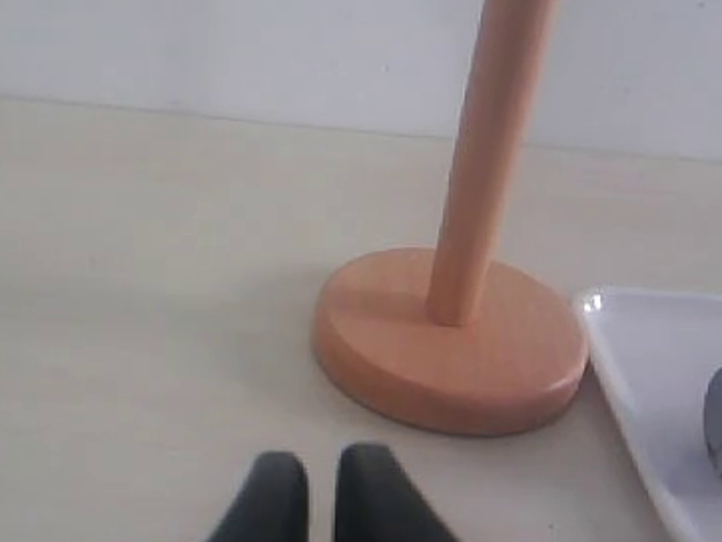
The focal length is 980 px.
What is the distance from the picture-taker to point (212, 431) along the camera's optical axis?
1.276 feet

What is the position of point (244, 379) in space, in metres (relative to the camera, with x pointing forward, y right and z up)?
(0.421, -0.050, -0.047)

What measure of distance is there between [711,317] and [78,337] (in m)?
0.316

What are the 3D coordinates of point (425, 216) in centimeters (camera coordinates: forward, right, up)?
(58.2, 3.8, 3.2)

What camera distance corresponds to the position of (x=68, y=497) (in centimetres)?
34.8

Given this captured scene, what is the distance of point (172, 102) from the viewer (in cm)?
66.3

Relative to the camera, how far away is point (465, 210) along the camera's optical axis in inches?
16.22

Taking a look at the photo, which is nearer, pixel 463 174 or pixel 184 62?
pixel 463 174

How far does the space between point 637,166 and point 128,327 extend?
0.397m

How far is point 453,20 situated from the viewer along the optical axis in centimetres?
64.6

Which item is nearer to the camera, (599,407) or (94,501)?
(94,501)

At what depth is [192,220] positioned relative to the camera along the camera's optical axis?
1.768 feet

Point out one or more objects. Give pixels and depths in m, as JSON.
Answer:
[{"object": "tray", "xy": [645, 365], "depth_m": 0.468}]

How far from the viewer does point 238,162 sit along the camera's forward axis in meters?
0.610

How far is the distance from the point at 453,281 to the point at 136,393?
0.144m

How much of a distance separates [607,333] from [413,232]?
129 millimetres

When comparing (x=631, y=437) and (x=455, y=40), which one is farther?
(x=455, y=40)

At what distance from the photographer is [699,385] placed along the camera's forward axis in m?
0.459
